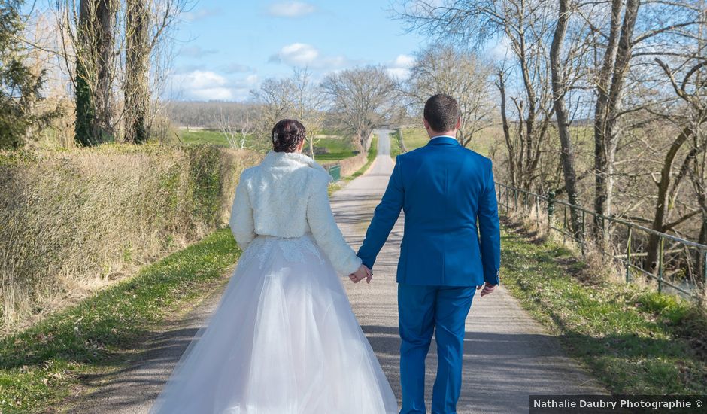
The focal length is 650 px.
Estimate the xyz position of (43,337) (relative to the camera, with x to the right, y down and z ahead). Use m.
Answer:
(-3.19, 1.35, 6.72)

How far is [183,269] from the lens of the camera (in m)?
10.9

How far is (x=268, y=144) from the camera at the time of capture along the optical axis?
4616 cm

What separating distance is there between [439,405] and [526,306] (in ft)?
14.4

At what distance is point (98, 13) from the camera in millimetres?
14703

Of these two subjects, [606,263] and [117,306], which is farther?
[606,263]

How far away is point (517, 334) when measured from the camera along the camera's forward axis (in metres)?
7.00

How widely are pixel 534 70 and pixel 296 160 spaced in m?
19.2

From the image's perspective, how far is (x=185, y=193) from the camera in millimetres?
14664

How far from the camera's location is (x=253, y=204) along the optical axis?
457 cm

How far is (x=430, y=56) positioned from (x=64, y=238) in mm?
39676

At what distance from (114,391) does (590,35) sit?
15.1 metres

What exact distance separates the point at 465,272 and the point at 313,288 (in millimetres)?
1029

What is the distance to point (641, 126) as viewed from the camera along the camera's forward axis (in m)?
16.4

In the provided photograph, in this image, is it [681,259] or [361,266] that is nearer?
[361,266]

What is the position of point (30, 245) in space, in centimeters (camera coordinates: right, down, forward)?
(-386, 45, 778)

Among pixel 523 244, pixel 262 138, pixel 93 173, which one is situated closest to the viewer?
pixel 93 173

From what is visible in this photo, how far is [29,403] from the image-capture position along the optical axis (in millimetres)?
5082

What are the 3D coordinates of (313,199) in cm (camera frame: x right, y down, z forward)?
(-28, -5, 448)

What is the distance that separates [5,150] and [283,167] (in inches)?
359

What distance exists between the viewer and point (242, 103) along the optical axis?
2479 inches

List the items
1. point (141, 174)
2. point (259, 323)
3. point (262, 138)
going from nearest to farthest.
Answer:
point (259, 323) → point (141, 174) → point (262, 138)

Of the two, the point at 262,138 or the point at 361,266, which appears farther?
the point at 262,138
